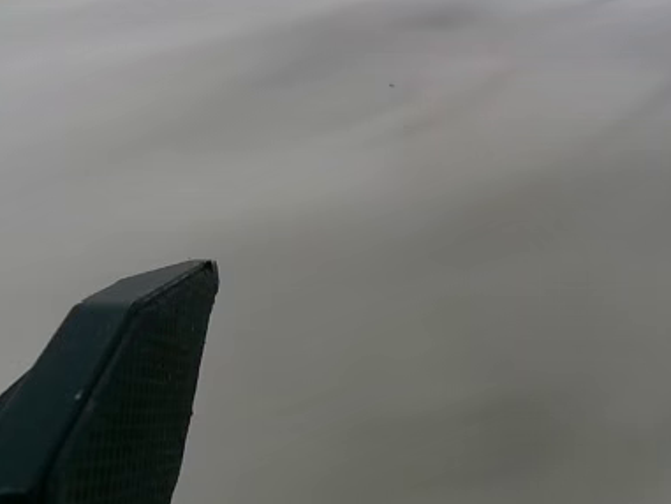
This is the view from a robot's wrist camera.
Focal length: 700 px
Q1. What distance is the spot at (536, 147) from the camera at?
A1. The camera is 0.269 m from the spot at (536, 147).

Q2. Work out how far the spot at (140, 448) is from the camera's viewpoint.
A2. Somewhere near 0.075 m.

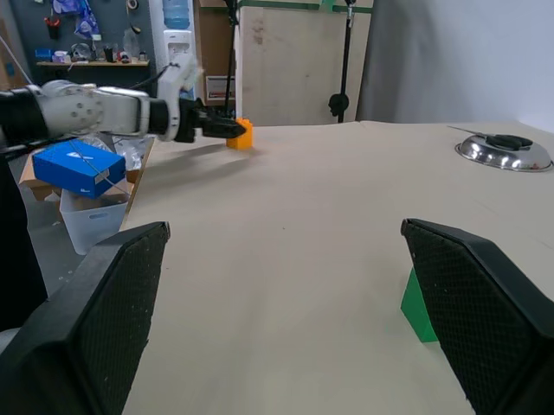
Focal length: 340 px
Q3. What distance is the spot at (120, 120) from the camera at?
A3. The camera is 0.417 m from the spot at (120, 120).

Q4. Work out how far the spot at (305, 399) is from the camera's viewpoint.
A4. Somewhere near 0.187 m.

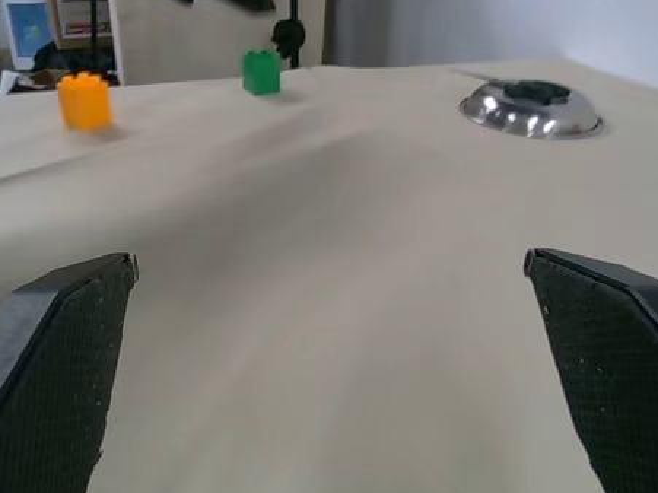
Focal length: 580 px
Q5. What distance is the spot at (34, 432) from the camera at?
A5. The camera is 0.064 m from the spot at (34, 432).

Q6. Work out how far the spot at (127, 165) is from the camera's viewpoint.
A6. Somewhere near 0.446 m.

